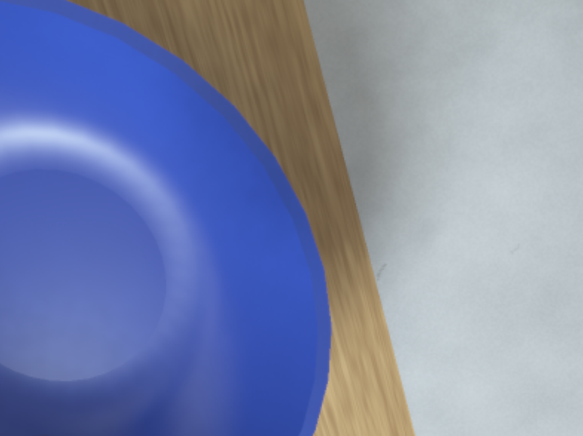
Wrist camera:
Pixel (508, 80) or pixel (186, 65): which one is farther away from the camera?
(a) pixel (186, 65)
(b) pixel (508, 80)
b
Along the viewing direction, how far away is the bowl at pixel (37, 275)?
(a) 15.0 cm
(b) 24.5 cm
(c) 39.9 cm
a
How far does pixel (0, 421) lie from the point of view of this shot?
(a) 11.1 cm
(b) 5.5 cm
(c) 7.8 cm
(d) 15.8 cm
d
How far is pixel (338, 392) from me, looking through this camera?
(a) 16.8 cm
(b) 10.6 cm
a
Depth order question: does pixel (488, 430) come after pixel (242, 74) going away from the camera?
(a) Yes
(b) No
a
